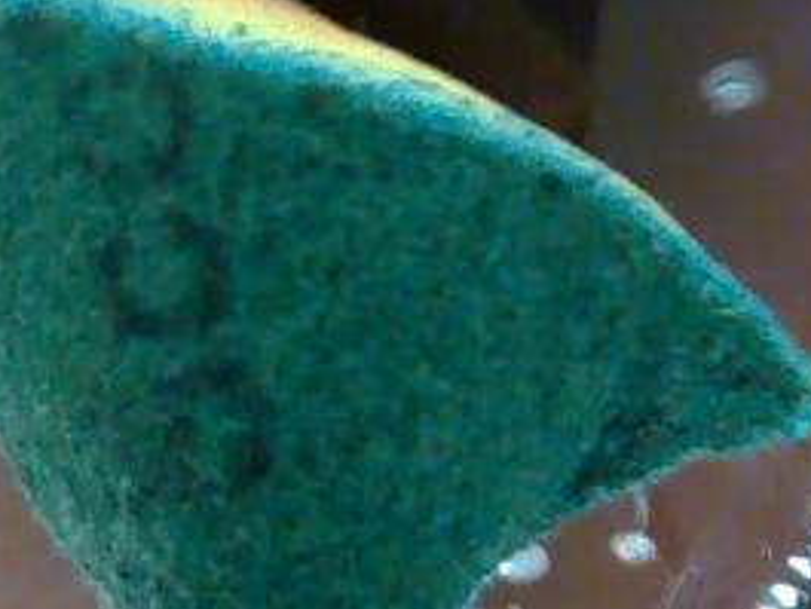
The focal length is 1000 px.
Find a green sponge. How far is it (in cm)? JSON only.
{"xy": [344, 328], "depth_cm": 6.4}
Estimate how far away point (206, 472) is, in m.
0.066
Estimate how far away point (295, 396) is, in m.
0.065
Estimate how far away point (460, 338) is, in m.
0.065
